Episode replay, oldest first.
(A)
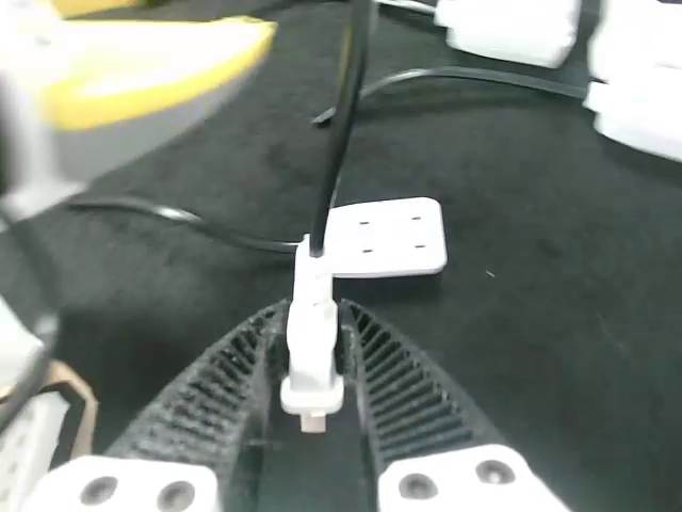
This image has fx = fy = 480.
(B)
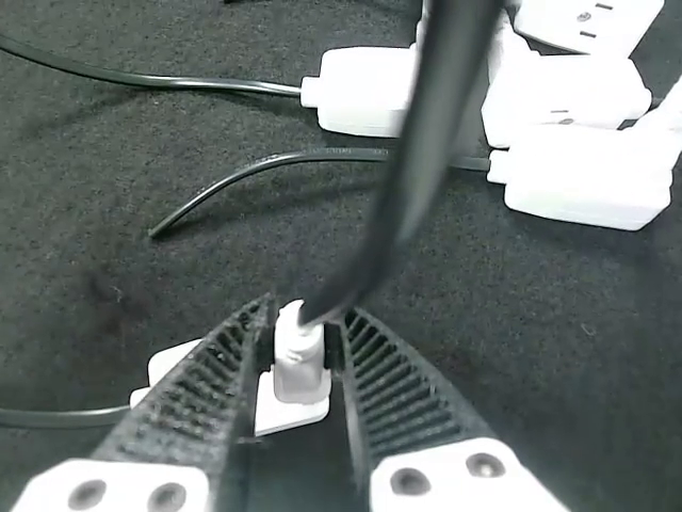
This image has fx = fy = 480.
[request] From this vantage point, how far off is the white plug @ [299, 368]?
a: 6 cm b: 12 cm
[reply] b
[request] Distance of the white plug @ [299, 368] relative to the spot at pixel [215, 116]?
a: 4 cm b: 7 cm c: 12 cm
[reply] c
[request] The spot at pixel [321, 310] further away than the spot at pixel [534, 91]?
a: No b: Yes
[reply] a
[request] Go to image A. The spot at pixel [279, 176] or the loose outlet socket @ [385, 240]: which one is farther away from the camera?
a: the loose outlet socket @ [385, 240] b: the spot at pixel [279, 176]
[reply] b
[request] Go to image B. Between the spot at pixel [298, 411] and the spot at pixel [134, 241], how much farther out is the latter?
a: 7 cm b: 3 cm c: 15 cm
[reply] b
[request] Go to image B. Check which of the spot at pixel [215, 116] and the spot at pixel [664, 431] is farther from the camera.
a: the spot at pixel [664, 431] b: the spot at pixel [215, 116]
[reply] b
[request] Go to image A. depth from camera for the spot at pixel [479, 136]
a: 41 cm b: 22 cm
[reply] b
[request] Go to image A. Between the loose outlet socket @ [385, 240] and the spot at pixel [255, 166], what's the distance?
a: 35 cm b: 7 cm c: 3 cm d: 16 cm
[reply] b
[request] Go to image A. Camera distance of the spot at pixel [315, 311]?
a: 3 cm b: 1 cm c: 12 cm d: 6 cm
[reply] c
